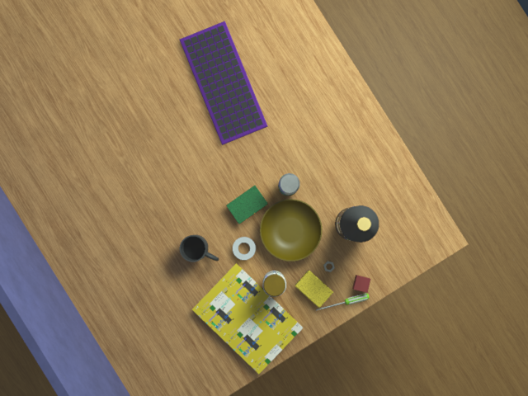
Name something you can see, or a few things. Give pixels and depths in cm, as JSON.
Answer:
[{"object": "block", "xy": [361, 284], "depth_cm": 234.1}, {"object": "bottle", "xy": [357, 223], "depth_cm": 207.4}]

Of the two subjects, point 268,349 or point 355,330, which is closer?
point 268,349

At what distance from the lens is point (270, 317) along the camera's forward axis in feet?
7.72

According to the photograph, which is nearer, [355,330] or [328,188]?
[328,188]

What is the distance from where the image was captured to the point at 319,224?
2.35 m

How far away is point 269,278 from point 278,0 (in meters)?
0.74

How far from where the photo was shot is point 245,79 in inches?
93.73

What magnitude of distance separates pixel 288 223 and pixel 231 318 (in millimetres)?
289

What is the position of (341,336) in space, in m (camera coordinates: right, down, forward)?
(0.282, 0.505, 3.305)

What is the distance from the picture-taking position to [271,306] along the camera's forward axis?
235.5 centimetres

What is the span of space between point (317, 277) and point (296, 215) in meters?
0.17

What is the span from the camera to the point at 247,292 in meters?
2.36

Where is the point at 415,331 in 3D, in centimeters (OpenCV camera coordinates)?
(55.3, 48.7, 330.4)

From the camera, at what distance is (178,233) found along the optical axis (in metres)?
2.38

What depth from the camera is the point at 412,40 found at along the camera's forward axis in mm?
3333

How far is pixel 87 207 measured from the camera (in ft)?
7.83

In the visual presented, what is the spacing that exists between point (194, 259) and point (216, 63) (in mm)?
520
